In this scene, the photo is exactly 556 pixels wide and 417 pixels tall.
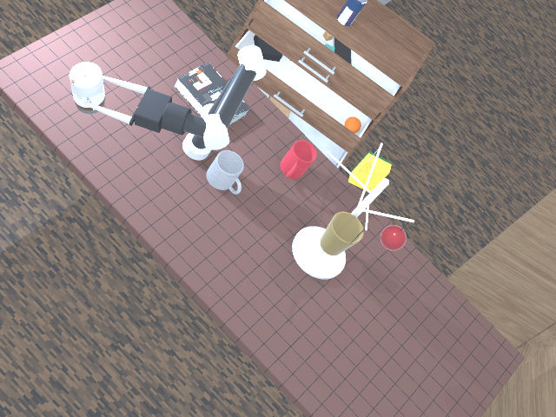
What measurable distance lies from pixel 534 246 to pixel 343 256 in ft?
2.271

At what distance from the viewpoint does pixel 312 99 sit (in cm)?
387.6

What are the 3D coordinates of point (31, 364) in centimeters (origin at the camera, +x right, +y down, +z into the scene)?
(-78.5, 49.7, 312.5)

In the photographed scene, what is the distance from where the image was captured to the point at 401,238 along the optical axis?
249.3 cm

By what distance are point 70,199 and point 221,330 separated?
709 millimetres

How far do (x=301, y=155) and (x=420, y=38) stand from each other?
4.116 ft

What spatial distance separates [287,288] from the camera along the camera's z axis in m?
2.554

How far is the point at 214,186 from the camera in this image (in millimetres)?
2618

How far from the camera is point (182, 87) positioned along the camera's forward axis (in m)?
2.721

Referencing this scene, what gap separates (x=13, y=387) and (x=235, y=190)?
3.423 ft

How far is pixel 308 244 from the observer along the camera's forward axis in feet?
8.650

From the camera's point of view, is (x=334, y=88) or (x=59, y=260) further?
(x=334, y=88)

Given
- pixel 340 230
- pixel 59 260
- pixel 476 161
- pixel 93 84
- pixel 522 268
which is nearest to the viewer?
pixel 93 84

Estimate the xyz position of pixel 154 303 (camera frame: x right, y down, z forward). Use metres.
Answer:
(-0.431, 0.331, 3.413)

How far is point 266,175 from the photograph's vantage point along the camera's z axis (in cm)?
271.4

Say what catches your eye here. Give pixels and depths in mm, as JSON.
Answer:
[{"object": "ball", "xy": [393, 237], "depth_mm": 2487}, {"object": "cup", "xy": [341, 234], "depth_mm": 2507}]

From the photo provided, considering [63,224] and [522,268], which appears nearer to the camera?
[522,268]

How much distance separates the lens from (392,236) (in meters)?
2.488
